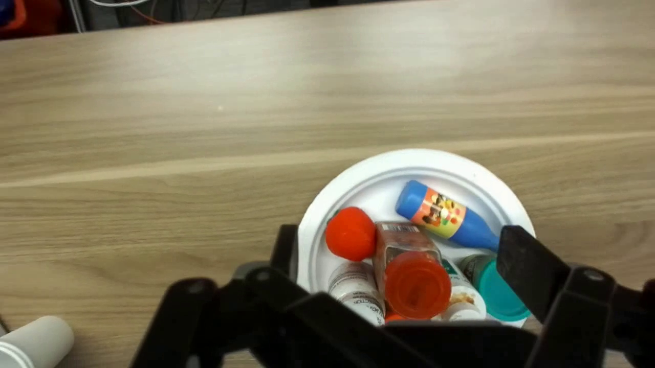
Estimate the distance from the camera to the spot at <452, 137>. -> 33.1 cm
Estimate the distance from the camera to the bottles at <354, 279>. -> 29.0 cm
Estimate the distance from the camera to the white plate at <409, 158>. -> 31.8 cm
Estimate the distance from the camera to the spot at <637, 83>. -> 31.8 cm
